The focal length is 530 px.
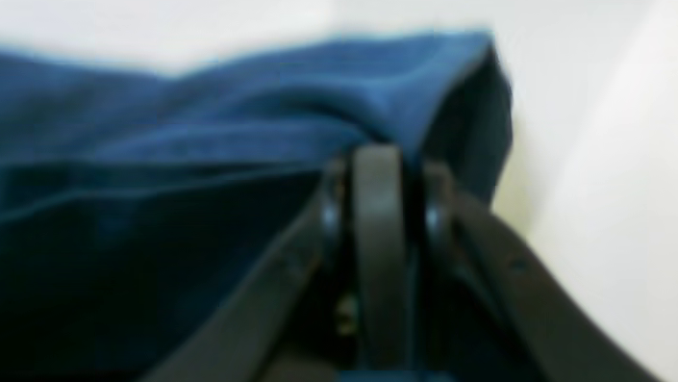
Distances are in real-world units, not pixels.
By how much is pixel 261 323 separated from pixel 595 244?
0.196 m

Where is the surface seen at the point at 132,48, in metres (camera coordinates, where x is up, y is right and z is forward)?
(0.044, -0.064, 0.179)

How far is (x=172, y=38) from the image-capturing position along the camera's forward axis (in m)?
0.182

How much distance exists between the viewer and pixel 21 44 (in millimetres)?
170

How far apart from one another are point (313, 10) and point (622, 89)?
0.462 feet

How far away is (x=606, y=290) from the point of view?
22.3 centimetres

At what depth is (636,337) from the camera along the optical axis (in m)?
0.228

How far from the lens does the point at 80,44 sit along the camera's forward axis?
6.87 inches

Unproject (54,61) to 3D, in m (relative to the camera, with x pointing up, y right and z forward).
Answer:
(0.037, -0.081, 0.166)

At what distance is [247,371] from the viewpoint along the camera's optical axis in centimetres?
6.2

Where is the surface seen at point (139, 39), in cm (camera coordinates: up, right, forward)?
(4.7, -6.2, 17.9)

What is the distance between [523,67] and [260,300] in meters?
0.176

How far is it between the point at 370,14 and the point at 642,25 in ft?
0.429

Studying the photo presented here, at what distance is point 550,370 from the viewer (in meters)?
0.057

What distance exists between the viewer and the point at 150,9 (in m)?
0.180

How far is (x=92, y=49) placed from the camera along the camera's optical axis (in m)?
0.176

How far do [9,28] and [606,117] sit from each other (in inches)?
8.71

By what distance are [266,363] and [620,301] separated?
21.4cm
